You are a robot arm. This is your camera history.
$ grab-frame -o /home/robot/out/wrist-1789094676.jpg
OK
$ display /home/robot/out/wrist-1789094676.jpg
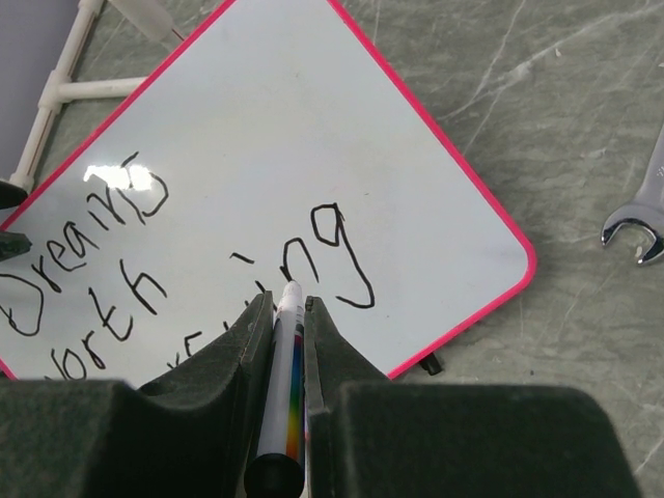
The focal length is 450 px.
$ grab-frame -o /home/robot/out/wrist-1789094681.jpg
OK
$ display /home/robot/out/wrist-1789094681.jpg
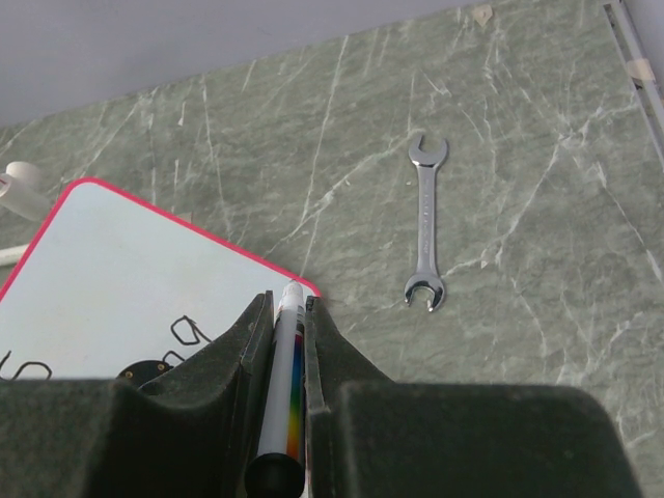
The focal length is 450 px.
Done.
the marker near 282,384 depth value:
100 millimetres
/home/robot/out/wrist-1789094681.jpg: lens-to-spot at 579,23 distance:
585 millimetres
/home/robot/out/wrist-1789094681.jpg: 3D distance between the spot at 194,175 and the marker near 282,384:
600 millimetres
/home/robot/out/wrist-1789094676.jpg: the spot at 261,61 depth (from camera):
333 millimetres
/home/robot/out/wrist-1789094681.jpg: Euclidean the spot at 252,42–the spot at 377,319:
465 millimetres
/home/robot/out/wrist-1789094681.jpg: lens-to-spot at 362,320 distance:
512 millimetres
